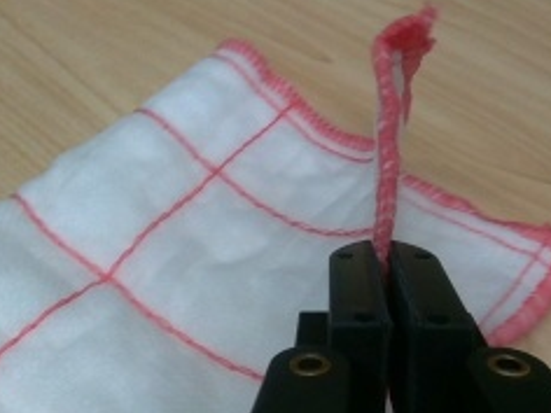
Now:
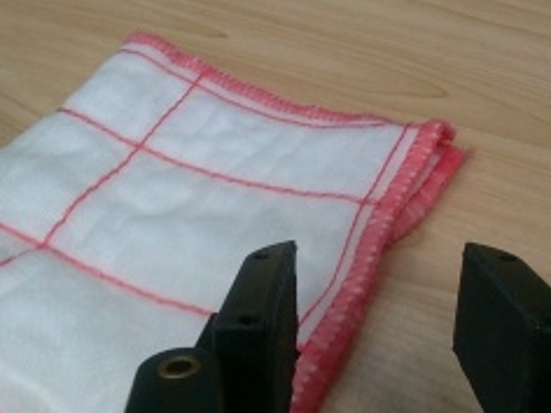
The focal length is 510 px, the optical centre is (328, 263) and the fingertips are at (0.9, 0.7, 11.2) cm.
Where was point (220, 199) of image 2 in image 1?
[297, 251]
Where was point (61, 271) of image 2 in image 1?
[131, 318]
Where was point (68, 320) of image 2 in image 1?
[139, 382]
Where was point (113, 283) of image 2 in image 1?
[182, 340]
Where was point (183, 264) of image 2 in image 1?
[256, 325]
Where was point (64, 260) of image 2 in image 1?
[130, 301]
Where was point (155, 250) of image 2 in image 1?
[228, 305]
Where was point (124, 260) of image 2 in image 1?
[195, 312]
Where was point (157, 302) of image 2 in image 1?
[229, 368]
